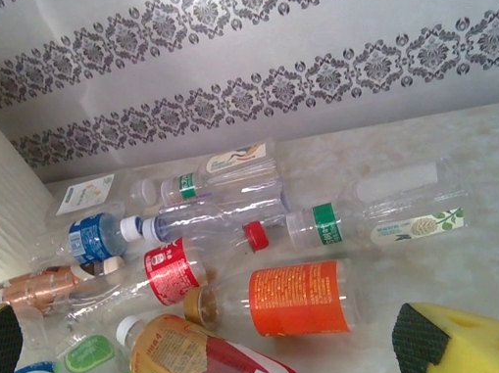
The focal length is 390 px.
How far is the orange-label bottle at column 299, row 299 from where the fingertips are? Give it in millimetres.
234
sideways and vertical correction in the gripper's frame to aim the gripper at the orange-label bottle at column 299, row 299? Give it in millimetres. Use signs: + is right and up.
74, -148
